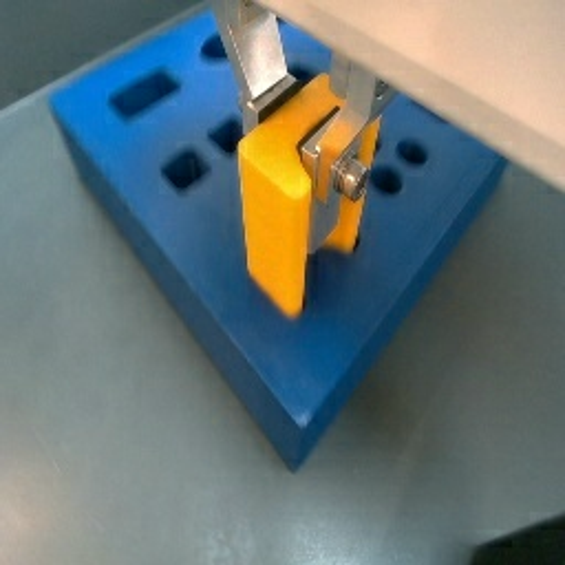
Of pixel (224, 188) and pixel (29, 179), pixel (29, 179) is lower.
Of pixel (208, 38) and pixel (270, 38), pixel (208, 38) is lower.
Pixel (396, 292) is 0.049 m above the table.
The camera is 0.175 m above the table.
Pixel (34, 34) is 0.030 m above the table.
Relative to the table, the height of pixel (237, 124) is 0.046 m.
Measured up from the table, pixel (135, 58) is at 0.050 m.
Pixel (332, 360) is 0.049 m above the table.
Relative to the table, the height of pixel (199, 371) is 0.000 m.
